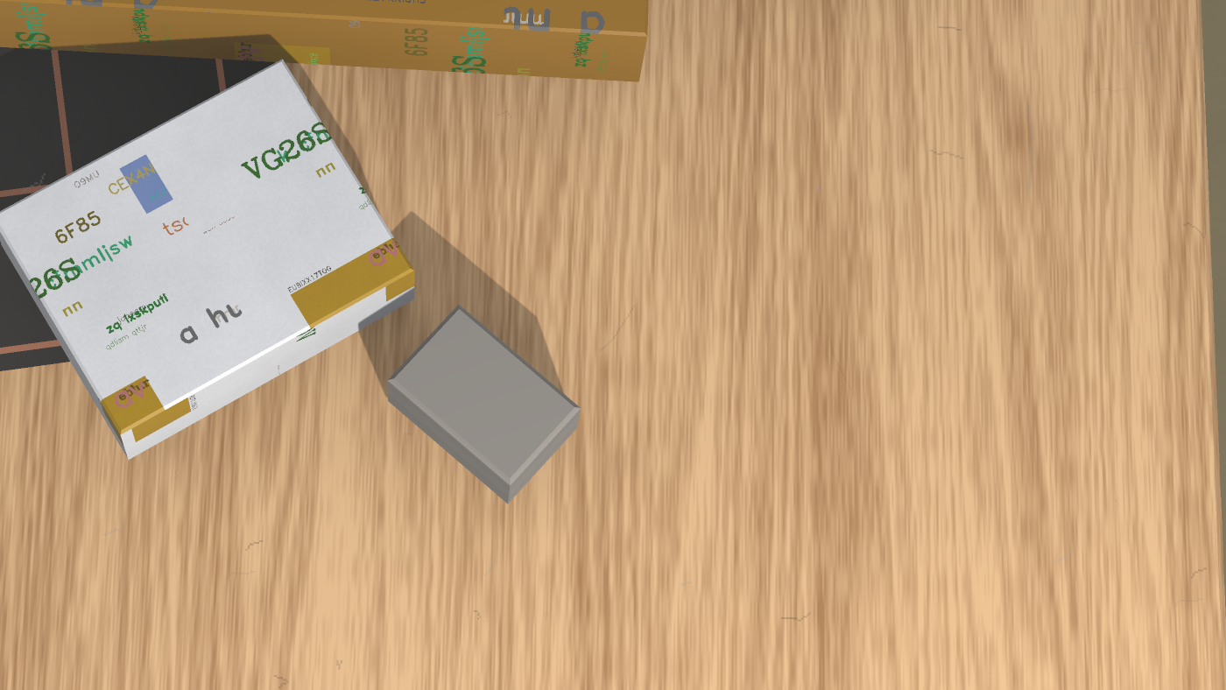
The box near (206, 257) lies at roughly 85.3 centimetres from the camera.
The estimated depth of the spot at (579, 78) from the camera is 90.2 centimetres.
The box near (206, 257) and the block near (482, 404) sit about 8.2 centimetres from each other.
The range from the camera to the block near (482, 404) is 85.1 centimetres.
